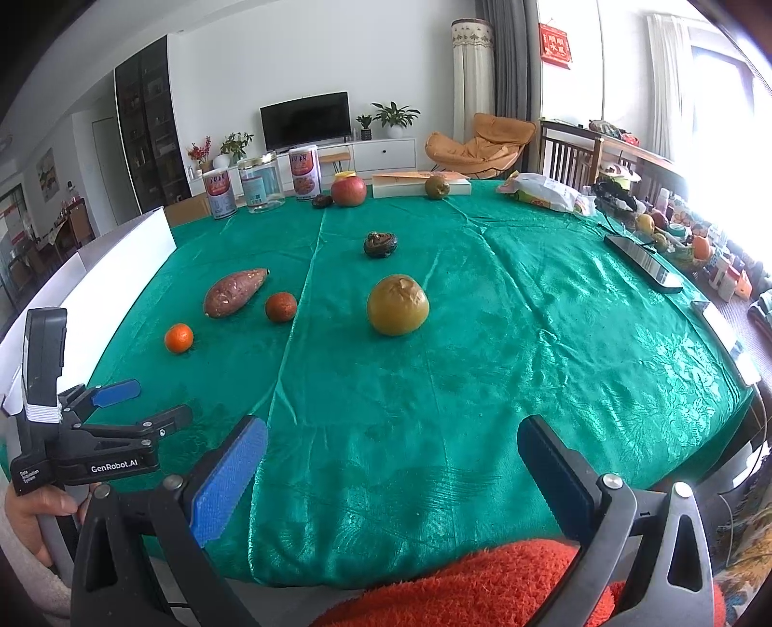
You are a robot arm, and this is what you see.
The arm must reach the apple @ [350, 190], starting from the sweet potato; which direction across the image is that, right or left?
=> right
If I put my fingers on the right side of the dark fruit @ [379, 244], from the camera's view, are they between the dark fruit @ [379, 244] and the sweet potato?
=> no
